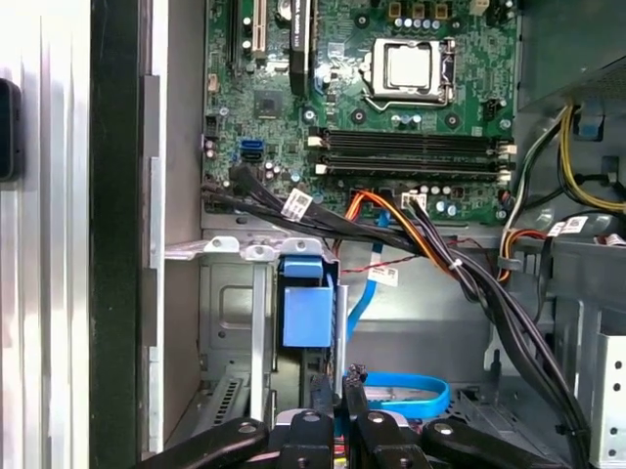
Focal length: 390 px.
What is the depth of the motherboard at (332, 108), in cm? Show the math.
Actual span ≈ 24.3 cm
Endpoints: (205, 105), (512, 113)
Span in pixels = √((512 - 205)² + (113 - 105)²) = 307 px
Distance = focal length × actual span / span in pixels = 390 × 24.3 / 307 = 30.9 cm
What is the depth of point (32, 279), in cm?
32.0
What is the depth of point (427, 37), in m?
0.301
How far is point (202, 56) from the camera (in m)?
0.299
